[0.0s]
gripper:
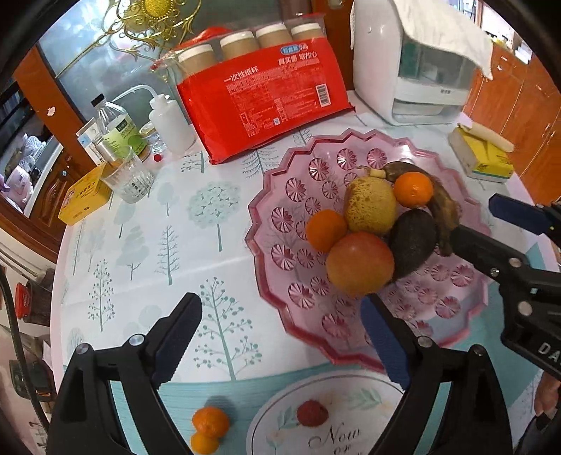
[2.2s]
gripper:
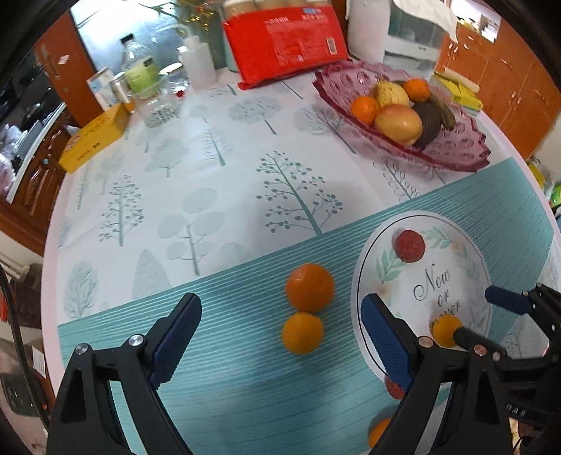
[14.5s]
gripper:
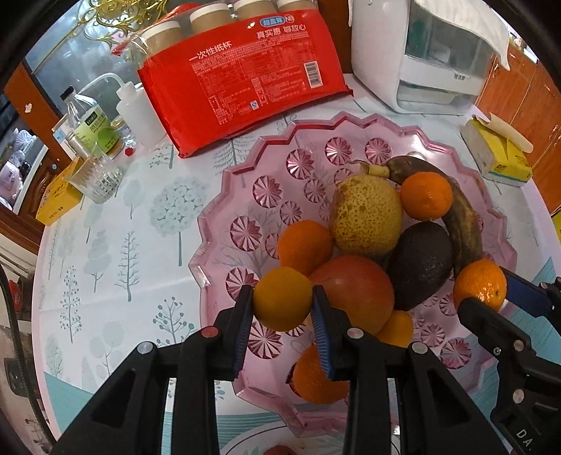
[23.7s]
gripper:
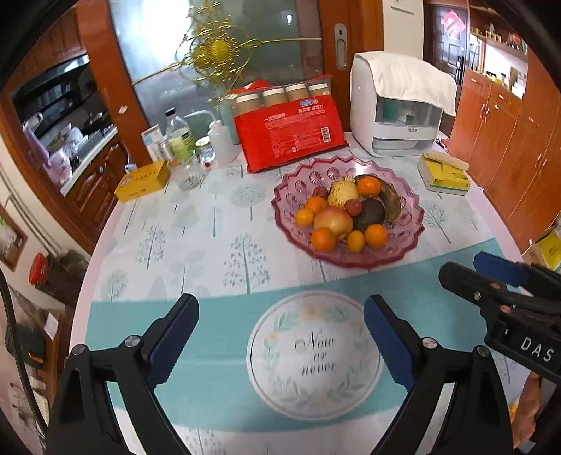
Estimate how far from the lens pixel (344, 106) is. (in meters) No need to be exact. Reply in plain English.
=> Estimated at 0.60 m.
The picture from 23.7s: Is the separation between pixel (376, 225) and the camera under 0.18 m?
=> no
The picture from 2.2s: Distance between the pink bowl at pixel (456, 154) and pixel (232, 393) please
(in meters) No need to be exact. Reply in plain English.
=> roughly 0.40 m
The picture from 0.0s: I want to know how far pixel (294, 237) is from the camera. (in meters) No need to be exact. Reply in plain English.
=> 0.24 m or so.
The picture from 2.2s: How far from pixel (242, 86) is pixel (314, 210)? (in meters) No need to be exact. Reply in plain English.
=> Roughly 0.31 m in a straight line.
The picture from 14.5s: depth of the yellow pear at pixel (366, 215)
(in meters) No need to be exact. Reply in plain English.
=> 0.15 m from the camera.
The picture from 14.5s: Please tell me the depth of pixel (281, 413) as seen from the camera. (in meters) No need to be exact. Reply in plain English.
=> 0.09 m or so.
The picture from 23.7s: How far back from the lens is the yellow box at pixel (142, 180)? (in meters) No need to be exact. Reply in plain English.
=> The depth is 0.55 m.
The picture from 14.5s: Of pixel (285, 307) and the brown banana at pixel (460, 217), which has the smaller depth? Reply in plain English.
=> Pixel (285, 307) sits closer.
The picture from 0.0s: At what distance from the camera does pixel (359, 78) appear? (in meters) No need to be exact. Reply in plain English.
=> Close to 0.36 m.
